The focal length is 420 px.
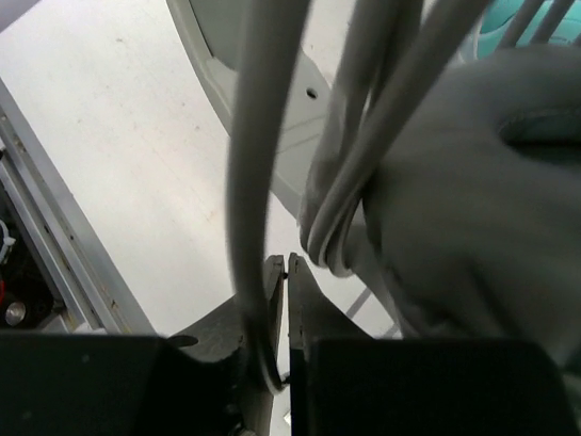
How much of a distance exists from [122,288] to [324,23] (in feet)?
1.001

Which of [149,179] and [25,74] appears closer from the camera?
[149,179]

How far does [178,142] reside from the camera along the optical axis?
1.298ft

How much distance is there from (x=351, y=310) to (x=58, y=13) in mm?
505

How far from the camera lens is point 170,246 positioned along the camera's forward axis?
1.180ft

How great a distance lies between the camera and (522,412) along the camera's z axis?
3.0cm

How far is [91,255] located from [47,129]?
0.540 feet

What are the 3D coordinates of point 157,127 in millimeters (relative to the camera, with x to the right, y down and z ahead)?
(-129, -88, 409)

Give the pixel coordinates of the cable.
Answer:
[254,117]

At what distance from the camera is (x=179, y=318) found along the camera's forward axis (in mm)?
335

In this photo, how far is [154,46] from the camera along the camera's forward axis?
0.449 m

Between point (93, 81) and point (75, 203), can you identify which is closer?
point (75, 203)

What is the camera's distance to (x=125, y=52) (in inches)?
18.04

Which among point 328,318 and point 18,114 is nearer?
point 328,318

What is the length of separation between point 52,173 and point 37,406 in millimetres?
463

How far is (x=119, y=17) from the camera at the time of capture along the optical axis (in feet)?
1.578

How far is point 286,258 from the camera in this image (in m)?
0.328

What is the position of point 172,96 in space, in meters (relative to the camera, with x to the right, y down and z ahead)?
(-0.117, -0.121, 0.418)
